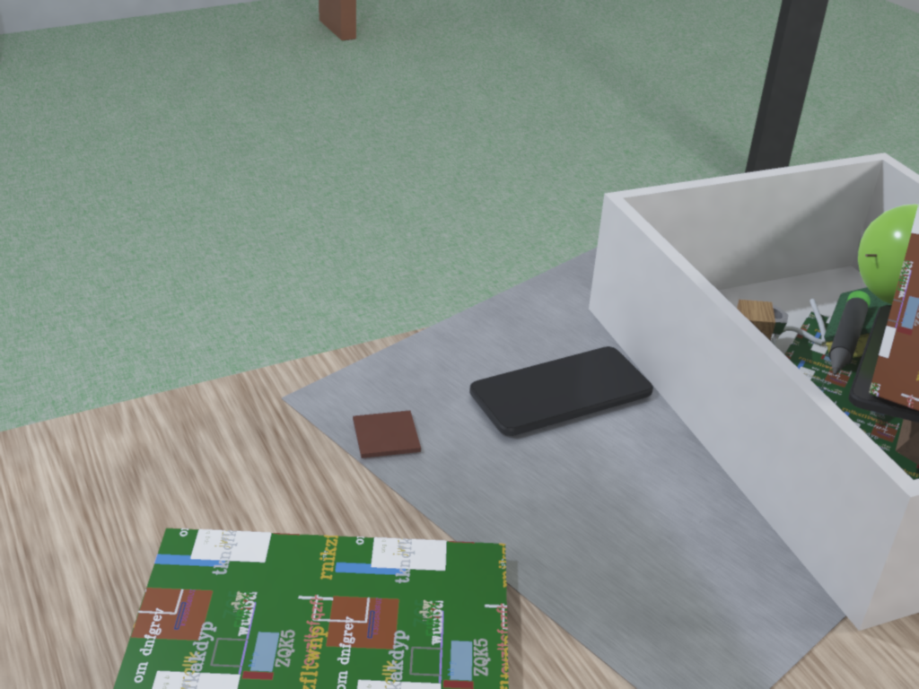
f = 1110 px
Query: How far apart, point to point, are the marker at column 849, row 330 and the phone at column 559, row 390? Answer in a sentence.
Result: Going straight from the marker at column 849, row 330 to the phone at column 559, row 390 covers 9.5 in.
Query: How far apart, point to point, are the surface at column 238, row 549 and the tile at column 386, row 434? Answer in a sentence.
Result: Going straight from the surface at column 238, row 549 to the tile at column 386, row 434 covers 6.4 in.
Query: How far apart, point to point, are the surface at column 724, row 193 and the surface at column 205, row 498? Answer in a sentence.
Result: Going straight from the surface at column 724, row 193 to the surface at column 205, row 498 covers 20.7 in.
